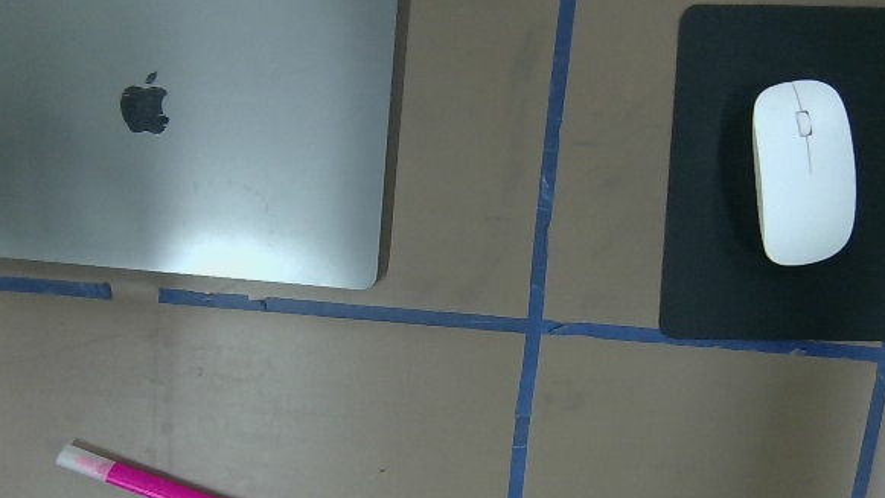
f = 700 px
**Question:** What's the span of the mouse @ (801, 125) along its longest direction?
**Answer:** 11 cm.

**Question:** Estimate the mouse @ (801, 125)'s real width, not how big it looks in the image.
**Answer:** 6 cm.

**Question:** Tell me the distance from the viewpoint to the mouse @ (801, 125).
**Answer:** 41 cm.

